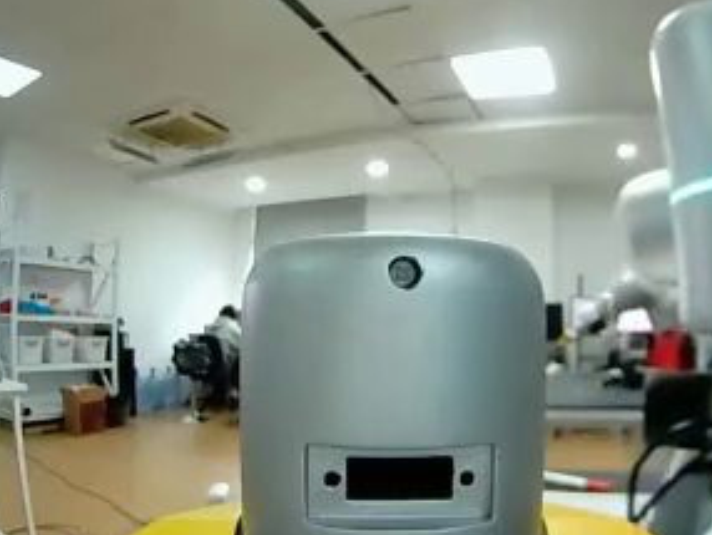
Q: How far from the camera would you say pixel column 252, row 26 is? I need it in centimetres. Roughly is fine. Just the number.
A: 274
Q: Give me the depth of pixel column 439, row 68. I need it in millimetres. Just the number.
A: 3236
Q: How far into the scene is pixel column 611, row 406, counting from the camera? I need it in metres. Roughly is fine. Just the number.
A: 1.43
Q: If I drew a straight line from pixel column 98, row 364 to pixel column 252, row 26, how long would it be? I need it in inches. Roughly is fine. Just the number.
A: 129
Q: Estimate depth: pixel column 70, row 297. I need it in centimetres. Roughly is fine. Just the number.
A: 448
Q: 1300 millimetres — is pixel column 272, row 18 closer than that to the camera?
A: No.
